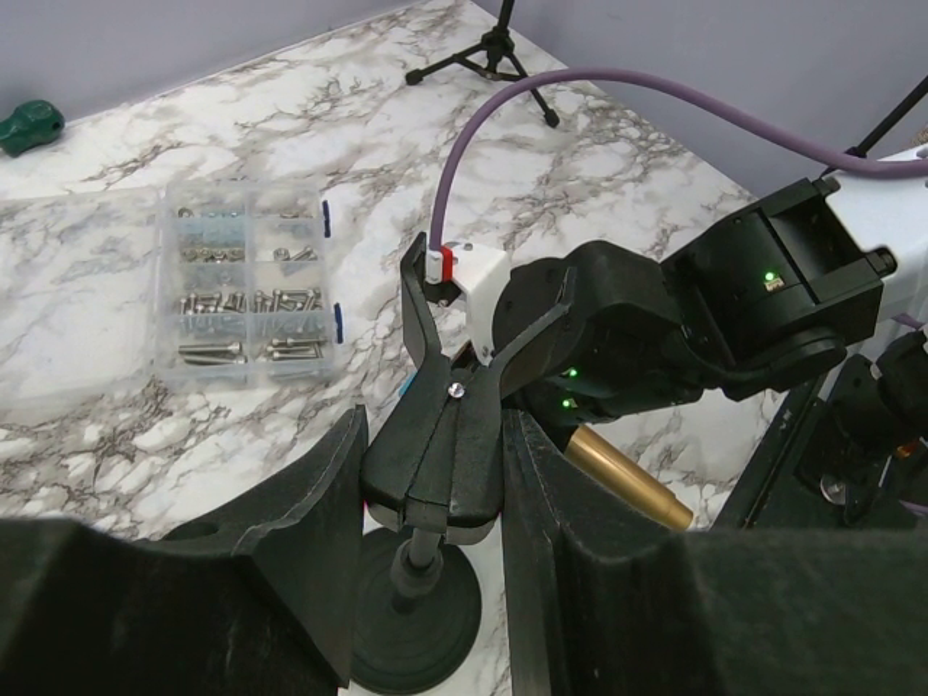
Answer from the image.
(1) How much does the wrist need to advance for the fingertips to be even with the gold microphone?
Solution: about 155 millimeters
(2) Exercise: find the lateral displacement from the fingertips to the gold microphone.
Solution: 104 millimeters to the right
